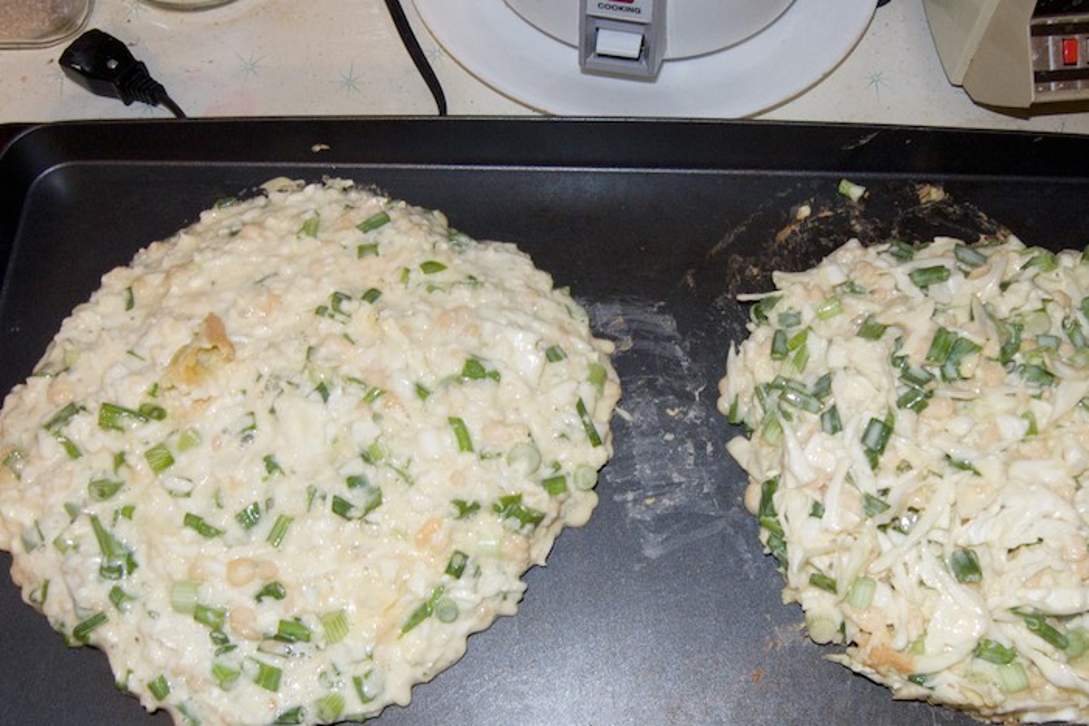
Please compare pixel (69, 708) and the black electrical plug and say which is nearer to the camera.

pixel (69, 708)

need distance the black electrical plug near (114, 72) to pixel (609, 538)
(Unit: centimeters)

29.4

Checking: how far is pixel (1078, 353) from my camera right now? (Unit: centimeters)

52.2

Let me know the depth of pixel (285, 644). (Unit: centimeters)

49.0

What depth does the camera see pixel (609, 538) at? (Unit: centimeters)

52.6

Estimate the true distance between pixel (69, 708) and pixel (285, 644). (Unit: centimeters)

8.4

